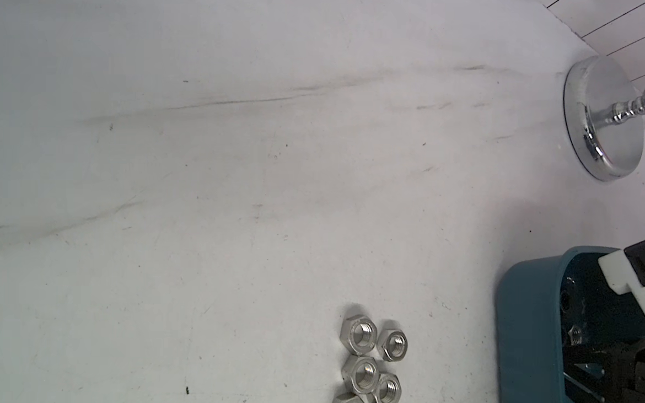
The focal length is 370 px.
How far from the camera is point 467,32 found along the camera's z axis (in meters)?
0.390

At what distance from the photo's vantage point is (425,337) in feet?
0.995

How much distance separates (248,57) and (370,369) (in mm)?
227

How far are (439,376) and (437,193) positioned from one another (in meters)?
0.147

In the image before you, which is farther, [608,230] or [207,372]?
[608,230]

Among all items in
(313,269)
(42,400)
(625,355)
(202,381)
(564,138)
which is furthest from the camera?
(564,138)

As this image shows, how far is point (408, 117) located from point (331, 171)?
0.315 feet

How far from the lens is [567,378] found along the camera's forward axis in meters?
0.319

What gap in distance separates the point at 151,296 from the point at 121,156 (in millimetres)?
76

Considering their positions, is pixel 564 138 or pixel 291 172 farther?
pixel 564 138

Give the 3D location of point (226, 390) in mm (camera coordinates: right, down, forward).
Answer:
(-59, 109, 218)

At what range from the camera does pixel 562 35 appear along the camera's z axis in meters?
0.483

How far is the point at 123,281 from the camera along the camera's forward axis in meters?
0.201

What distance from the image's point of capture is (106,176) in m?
0.205

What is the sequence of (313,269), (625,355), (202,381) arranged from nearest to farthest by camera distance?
(202,381), (313,269), (625,355)

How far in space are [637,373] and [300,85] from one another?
32.2cm

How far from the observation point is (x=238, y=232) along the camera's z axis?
0.782 feet

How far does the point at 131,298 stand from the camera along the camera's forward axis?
0.201 metres

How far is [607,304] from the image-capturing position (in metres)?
0.376

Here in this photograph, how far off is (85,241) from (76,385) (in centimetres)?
7.0

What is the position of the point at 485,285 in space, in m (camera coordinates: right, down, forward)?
(0.153, 0.075, 0.349)

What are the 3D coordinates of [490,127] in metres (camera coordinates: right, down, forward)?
(0.170, -0.068, 0.386)
